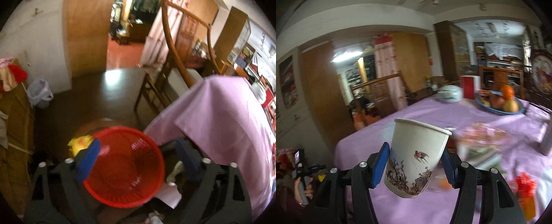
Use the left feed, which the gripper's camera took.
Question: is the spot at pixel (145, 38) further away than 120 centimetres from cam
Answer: Yes

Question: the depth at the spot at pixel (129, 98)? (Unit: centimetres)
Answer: That's 114.5 centimetres.

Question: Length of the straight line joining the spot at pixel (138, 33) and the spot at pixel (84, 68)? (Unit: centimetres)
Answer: Best guess: 225.8 centimetres.

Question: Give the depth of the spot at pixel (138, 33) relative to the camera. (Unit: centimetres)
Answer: The spot at pixel (138, 33) sits about 254.6 centimetres away.

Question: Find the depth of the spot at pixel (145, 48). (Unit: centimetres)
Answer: Close to 159.4 centimetres.

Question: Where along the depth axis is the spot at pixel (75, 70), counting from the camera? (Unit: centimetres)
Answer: 120.3 centimetres or so.

